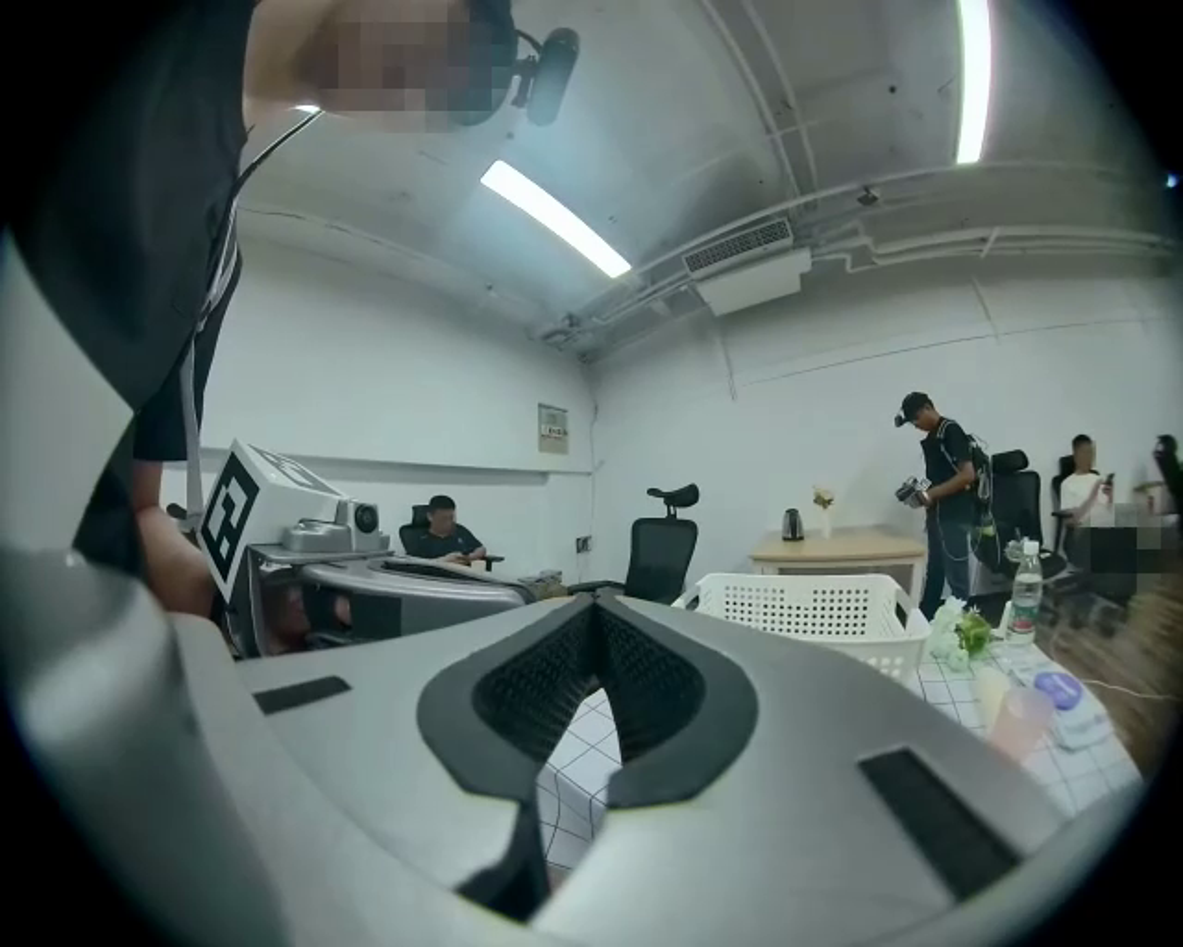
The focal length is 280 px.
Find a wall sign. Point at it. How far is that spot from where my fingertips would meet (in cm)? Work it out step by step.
Where the fingertips would meet: at (576, 594), depth: about 10.7 cm
Wall sign: at (555, 428), depth: about 336.3 cm
Forward = object depth - fingertip depth = 336.3 - 10.7 = 325.6 cm
Right of the fingertips: about -46.2 cm
Down from the fingertips: about -49.5 cm
Distance = sqrt(forward^2 + right^2 + down^2) = sqrt(325.6^2 + (-46.2)^2 + (-49.5)^2) = 332.6 cm
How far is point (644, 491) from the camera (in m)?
3.24
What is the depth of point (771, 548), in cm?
162.5
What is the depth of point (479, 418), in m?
2.61
